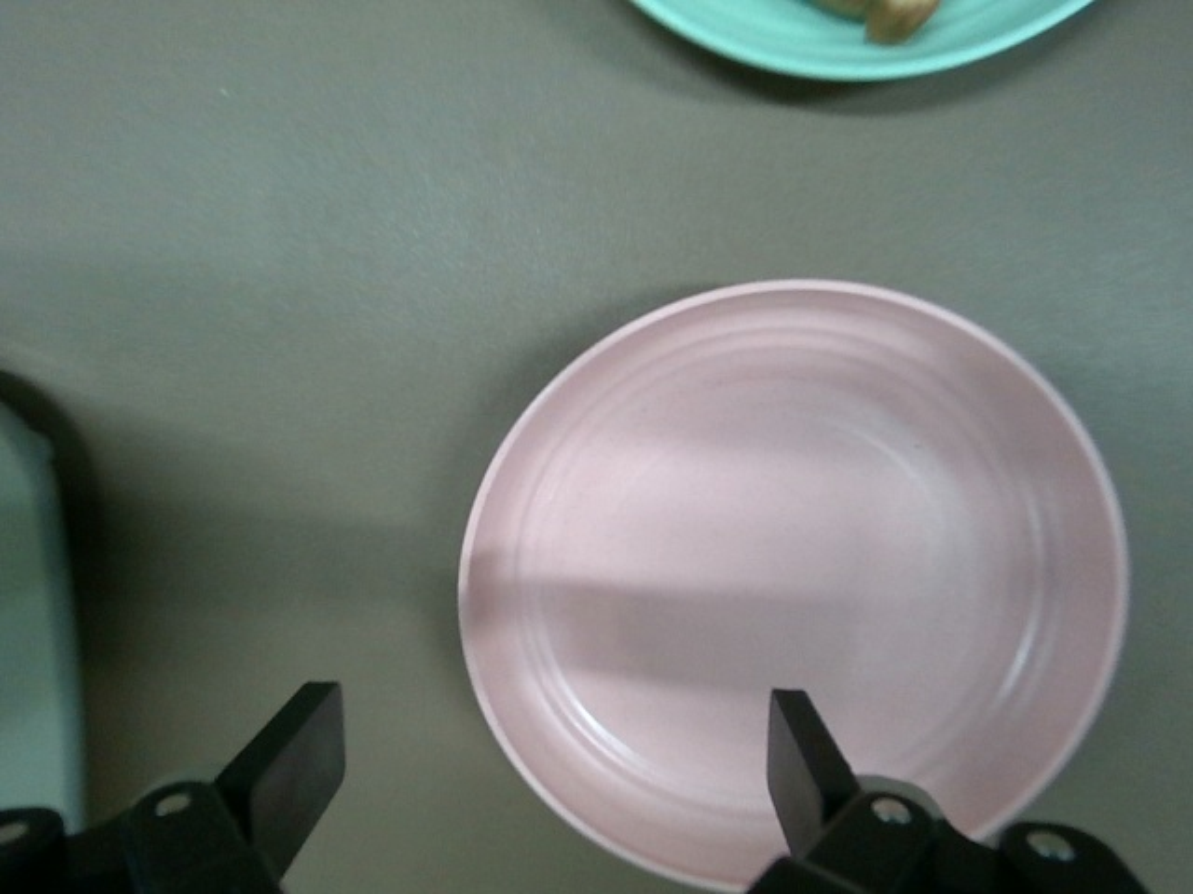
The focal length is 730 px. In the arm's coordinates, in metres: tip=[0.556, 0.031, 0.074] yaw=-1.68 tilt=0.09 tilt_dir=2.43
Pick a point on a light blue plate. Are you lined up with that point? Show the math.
Light blue plate: at (776, 36)
Spot straight below the gripper: (585, 597)
Offset right in the picture: about 0.058 m
Offset up in the picture: about 0.169 m
Picture right, in the arm's axes = (cos(yaw), sin(yaw)) = (cos(-1.68), sin(-1.68)) = (-0.109, -0.994)
Picture up, in the arm's axes = (-sin(yaw), cos(yaw)) = (0.994, -0.109)
Move = offset right * picture right + offset up * picture up = 0.058 * (-0.109, -0.994) + 0.169 * (0.994, -0.109) = (0.162, -0.076) m
Goal = tip + move = (0.556, 0.031) + (0.162, -0.076) = (0.718, -0.045) m
Distance to move = sqrt(0.162^2 + (-0.076)^2) = 0.179 m
Lined up (within 0.02 m)? 0.179 >= 0.02, so no
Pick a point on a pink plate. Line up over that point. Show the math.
Pink plate: at (809, 485)
Spot straight below the gripper: (585, 597)
Offset right in the picture: about 0.075 m
Offset up in the picture: about 0.038 m
Picture right, in the arm's axes = (cos(yaw), sin(yaw)) = (cos(-1.68), sin(-1.68)) = (-0.109, -0.994)
Picture up, in the arm's axes = (-sin(yaw), cos(yaw)) = (0.994, -0.109)
Move = offset right * picture right + offset up * picture up = 0.075 * (-0.109, -0.994) + 0.038 * (0.994, -0.109) = (0.030, -0.079) m
Goal = tip + move = (0.556, 0.031) + (0.030, -0.079) = (0.586, -0.048) m
Distance to move = sqrt(0.030^2 + (-0.079)^2) = 0.085 m
Lined up before moving (within 0.02 m)? 0.085 >= 0.02, so no
